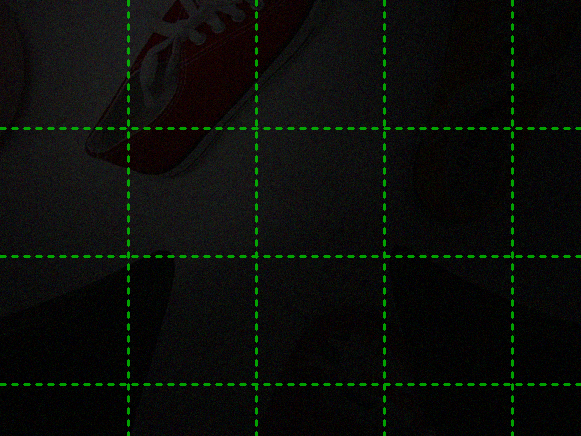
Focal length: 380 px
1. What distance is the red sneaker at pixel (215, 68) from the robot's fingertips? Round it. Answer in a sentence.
The gap is 16 centimeters.
